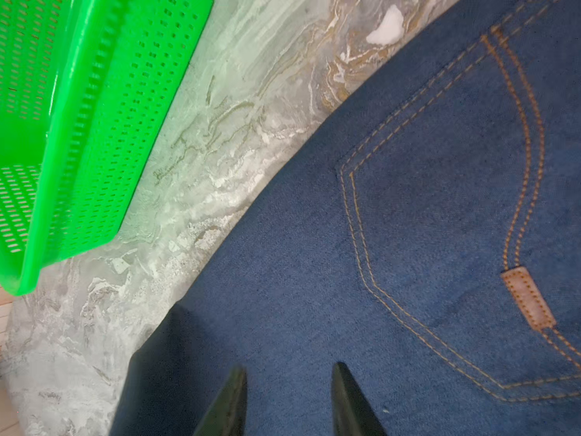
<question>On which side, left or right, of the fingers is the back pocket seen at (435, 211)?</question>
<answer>From what I can see, right.</answer>
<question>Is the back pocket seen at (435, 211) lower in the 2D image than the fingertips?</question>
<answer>No.</answer>
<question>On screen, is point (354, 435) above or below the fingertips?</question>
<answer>Point (354, 435) appears below the fingertips in the frame.</answer>
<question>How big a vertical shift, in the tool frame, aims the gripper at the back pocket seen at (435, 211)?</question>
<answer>Go 33mm up.</answer>
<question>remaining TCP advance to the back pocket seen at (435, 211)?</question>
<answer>66mm ahead.</answer>
